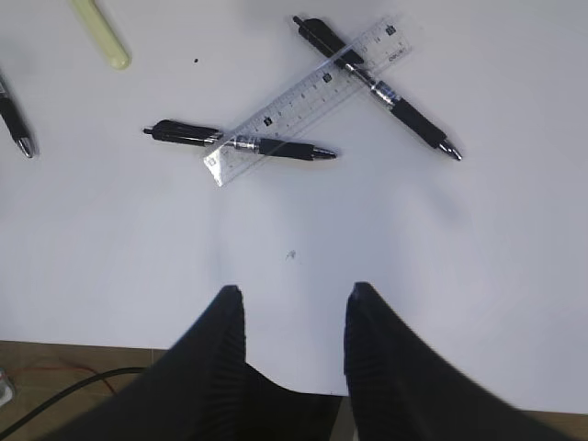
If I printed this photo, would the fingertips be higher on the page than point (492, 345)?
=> yes
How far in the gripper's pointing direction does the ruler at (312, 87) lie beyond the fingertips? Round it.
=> 21 cm
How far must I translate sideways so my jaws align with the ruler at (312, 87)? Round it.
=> 2 cm to the right
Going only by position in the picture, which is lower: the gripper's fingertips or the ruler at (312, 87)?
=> the gripper's fingertips
